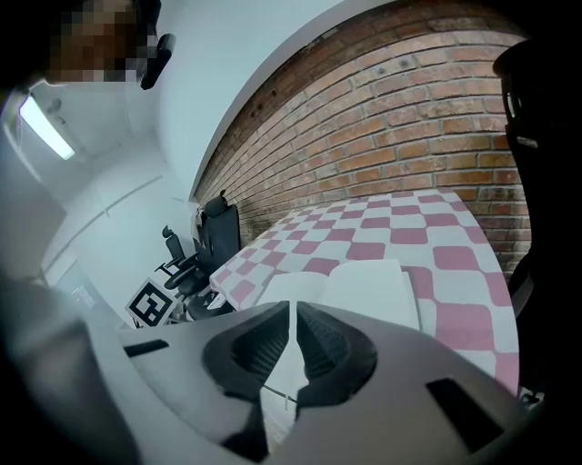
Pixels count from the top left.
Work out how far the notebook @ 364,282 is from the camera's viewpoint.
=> About 20.4 centimeters.
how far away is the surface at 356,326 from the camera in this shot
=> About 6.5 centimeters.
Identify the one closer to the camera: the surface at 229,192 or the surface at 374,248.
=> That would be the surface at 374,248.
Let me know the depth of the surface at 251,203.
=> The surface at 251,203 sits about 114.1 centimeters away.
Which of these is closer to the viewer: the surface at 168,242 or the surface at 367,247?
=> The surface at 367,247 is the nearer one.
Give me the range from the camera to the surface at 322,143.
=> 52.8 centimeters, roughly.
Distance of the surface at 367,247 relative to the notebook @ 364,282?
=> Looks like 11.6 centimeters.
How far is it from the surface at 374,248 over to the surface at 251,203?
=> About 105.2 centimeters apart.
